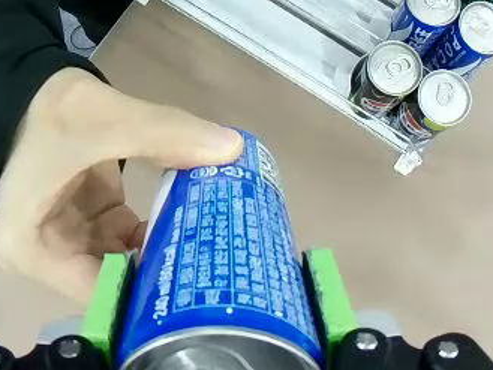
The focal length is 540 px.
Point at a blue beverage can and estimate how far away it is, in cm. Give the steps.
Position in the image: (430, 8)
Endpoints: (403, 0), (446, 26)
Size in the image = sqrt((446 - 403)^2 + (26 - 0)^2) = 50 px
Real size: about 4.5 cm
Distance = focal length * real size / size in the image = 540 * 4.5 / 50 = 48.6 cm
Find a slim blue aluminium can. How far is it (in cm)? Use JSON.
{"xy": [477, 38], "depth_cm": 44.9}
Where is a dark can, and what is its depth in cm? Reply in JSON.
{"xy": [439, 102], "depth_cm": 45.8}
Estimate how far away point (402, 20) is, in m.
0.49
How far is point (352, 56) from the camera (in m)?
0.59
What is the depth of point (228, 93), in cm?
60.3
